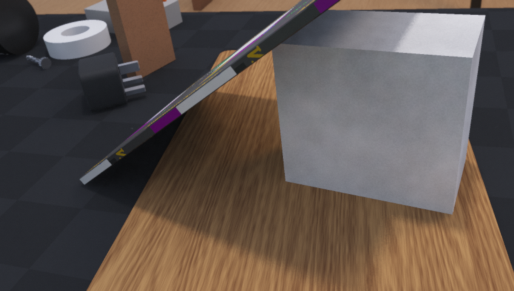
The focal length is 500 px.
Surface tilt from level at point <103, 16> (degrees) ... 90°
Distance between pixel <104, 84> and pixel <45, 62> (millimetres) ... 148 millimeters
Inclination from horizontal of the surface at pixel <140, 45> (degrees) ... 90°
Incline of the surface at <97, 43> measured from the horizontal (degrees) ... 90°
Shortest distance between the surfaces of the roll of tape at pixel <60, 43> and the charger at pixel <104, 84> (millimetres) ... 105 millimeters
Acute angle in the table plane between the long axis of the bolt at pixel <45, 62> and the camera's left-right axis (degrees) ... 39°
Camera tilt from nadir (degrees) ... 57°
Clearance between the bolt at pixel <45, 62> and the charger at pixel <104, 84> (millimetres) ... 100 millimeters
